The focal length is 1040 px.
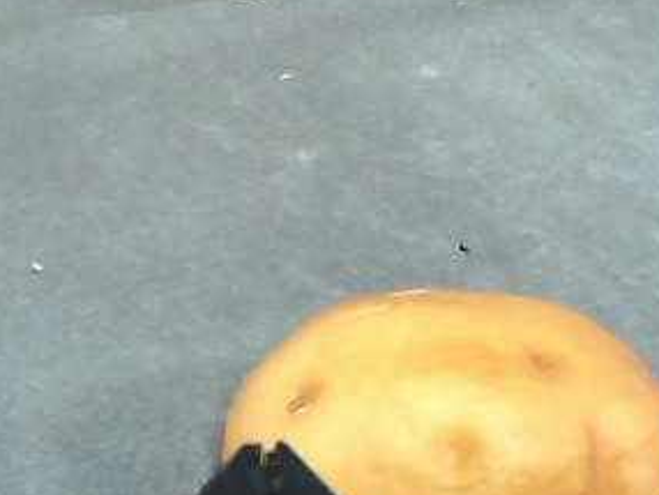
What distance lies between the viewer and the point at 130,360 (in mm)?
278

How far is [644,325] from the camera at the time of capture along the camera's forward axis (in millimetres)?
300

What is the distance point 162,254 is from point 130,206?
2.6cm

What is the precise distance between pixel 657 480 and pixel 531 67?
9.13 inches

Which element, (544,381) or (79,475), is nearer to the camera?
(544,381)

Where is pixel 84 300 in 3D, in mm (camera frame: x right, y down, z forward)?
(-70, 15, 295)

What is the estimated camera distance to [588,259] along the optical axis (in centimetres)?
32.1

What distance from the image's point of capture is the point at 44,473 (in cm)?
24.8

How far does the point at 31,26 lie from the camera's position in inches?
16.40

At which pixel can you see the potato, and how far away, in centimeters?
(459,436), 19.3 centimeters

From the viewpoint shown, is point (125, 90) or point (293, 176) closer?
point (293, 176)

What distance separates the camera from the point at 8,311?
290mm

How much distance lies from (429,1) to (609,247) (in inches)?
6.46

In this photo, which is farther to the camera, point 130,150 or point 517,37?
point 517,37

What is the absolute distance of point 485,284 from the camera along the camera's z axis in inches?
12.21

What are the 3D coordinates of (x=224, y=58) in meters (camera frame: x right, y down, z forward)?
(-0.040, -0.073, 0.403)

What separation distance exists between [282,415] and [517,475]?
0.046m

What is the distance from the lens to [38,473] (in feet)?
0.814
